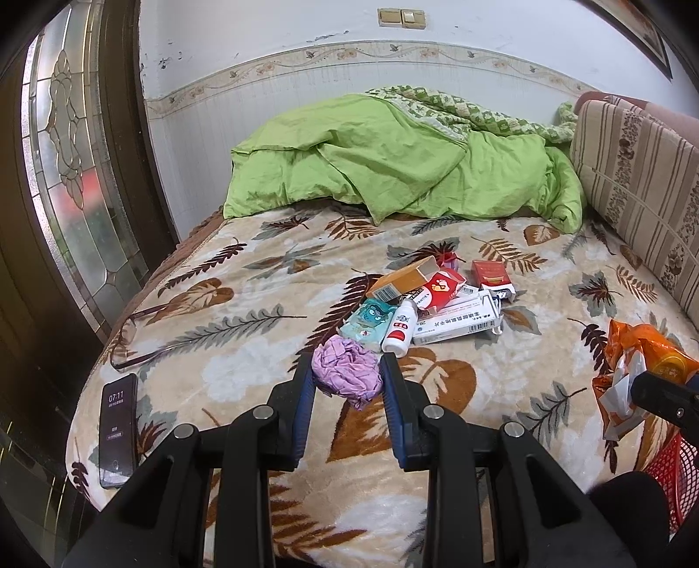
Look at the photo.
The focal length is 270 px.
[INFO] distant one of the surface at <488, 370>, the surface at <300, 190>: The surface at <300, 190>.
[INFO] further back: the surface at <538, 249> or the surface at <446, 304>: The surface at <538, 249>.
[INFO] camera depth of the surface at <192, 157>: 863 mm.
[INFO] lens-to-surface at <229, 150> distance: 865 mm.
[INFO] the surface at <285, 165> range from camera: 628 mm.
